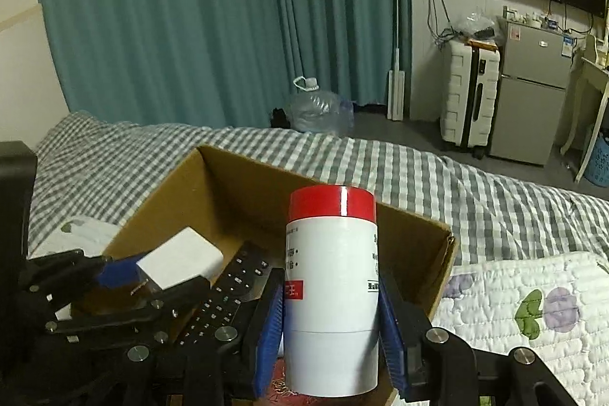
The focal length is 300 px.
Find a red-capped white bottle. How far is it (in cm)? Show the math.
Position in the image: (332, 286)
Opposite edges: (284, 290), (378, 291)
Size in pixels = √((378 - 284)² + (291 - 290)²) = 94 px
Real size ≈ 3.2 cm
Distance from the camera = focal length × real size / size in pixels = 300 × 3.2 / 94 = 10.2 cm
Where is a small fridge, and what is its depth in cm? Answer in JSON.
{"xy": [537, 57], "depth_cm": 111.7}
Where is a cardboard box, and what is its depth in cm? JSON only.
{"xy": [233, 199], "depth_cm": 27.7}
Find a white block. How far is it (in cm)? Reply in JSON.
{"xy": [187, 256], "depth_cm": 18.0}
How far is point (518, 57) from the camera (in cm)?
116.0
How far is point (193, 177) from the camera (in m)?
0.244
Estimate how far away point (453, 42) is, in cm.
127.1
